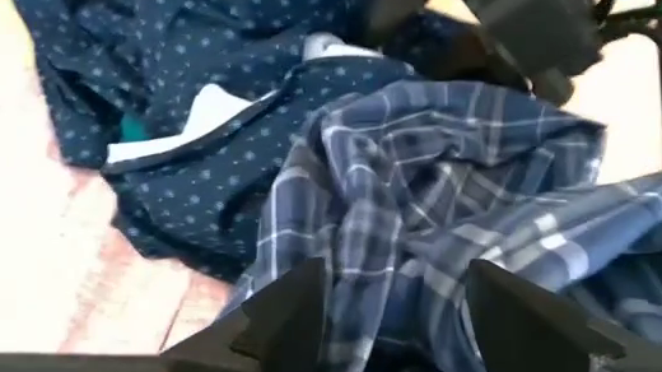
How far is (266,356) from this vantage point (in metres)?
0.06

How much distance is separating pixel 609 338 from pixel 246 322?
5.7cm

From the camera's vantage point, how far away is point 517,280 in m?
0.08

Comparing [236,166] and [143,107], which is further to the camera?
[143,107]

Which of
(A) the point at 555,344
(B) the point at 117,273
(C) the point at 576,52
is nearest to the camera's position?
(A) the point at 555,344

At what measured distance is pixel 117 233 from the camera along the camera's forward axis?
0.27 meters

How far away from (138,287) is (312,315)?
0.21 meters

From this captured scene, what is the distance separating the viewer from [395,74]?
20.8 centimetres

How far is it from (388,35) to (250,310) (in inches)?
8.53

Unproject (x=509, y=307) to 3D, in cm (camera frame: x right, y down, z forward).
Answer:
(3.4, 2.3, 7.6)

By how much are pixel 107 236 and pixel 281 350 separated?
0.24 meters

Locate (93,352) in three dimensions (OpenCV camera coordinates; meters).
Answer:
(-0.140, 0.098, 0.242)

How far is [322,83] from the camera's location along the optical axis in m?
0.21

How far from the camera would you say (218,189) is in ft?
0.75

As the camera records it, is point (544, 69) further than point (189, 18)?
No

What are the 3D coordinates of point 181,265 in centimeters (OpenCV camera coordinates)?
(-9.8, 5.3, 27.3)

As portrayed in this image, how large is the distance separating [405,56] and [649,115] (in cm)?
23.6

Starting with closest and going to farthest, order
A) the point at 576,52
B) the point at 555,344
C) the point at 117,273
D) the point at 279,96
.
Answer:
the point at 555,344, the point at 576,52, the point at 279,96, the point at 117,273

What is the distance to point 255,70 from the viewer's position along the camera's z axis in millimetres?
241

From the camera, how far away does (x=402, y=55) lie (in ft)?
0.93

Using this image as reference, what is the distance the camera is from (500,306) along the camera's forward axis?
8.0 centimetres

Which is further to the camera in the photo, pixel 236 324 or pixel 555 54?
pixel 555 54

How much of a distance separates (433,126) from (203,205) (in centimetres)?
13.4
